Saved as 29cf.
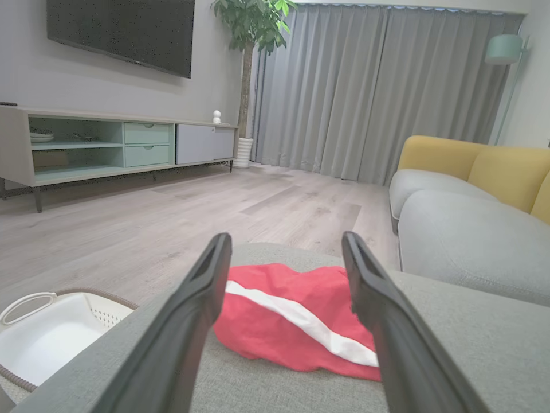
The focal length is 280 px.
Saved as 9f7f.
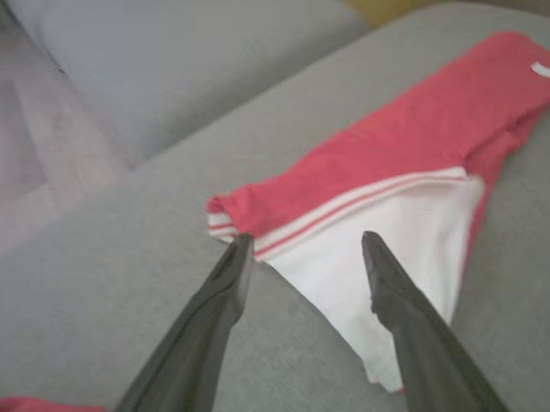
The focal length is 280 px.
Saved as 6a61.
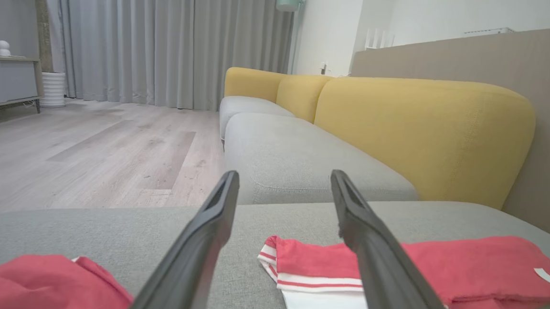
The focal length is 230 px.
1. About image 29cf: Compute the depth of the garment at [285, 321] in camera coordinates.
The camera is 0.26 m from the garment at [285, 321].
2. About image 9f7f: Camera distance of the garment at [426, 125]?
That's 0.23 m.
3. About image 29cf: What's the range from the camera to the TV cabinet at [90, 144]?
It's roughly 1.67 m from the lens.
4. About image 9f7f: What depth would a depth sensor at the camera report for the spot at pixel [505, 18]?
0.43 m or so.
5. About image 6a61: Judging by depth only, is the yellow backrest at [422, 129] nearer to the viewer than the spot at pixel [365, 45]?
Yes
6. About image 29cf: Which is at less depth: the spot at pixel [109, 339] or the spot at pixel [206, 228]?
the spot at pixel [109, 339]
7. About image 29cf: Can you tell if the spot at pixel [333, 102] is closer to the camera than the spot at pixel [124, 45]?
No
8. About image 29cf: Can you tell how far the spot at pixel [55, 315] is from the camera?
That's 0.61 m.
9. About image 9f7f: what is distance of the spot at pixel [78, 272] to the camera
Looks like 0.25 m.
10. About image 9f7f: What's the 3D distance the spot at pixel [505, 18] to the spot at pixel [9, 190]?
I get 1.47 m.
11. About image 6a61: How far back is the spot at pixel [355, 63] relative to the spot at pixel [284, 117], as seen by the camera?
Roughly 0.29 m.
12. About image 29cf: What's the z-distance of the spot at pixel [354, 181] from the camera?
About 3.60 m from the camera.
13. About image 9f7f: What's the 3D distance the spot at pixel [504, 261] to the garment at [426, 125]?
approx 0.12 m
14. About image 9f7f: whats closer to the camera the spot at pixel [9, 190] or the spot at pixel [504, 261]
Closer: the spot at pixel [504, 261]
